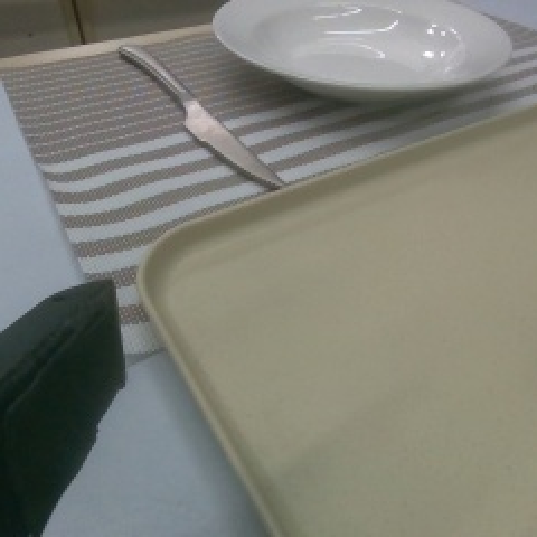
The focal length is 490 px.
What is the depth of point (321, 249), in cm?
22.3
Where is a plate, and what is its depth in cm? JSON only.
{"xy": [365, 50], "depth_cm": 38.5}
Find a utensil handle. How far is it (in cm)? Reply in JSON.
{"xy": [137, 57], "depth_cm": 37.2}
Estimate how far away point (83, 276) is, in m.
0.21
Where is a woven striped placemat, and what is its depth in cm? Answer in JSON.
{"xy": [135, 177], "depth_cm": 26.1}
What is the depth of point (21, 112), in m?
0.31
